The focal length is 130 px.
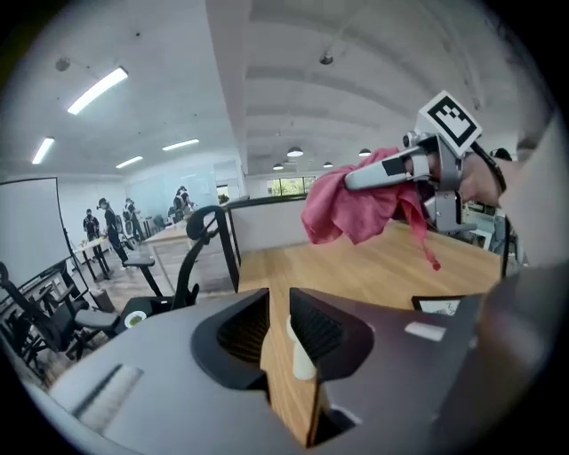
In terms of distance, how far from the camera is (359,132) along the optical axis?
4953mm

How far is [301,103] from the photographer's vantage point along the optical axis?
3316 millimetres

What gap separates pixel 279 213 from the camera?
711 millimetres

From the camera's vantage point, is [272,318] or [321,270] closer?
[272,318]

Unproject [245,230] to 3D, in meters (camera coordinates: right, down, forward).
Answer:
(-0.191, 0.027, 0.696)

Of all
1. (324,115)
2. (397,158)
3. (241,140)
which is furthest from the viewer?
(324,115)

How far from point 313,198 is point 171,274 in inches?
110.97

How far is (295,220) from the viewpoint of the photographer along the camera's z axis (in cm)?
74.0

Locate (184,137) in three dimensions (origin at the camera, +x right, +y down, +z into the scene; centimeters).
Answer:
(-367.1, -333.6, 385.0)

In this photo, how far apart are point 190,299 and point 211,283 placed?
1178mm

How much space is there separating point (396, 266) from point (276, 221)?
0.595m

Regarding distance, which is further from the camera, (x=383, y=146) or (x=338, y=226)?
(x=383, y=146)

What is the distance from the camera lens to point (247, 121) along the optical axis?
389.2 cm

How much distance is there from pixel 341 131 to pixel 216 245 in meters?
6.600

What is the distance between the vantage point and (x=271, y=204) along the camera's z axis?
691mm

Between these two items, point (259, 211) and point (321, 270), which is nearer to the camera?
point (321, 270)

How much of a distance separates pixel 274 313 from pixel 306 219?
288 mm

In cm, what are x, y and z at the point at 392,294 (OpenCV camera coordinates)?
(33.1, 20.8, 30.8)

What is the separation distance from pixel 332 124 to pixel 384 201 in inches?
246.76

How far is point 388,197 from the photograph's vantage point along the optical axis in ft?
0.467

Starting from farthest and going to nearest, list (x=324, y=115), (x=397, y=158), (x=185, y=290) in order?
(x=324, y=115), (x=185, y=290), (x=397, y=158)

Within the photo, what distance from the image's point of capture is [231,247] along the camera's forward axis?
2.660 feet

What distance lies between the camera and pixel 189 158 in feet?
14.120
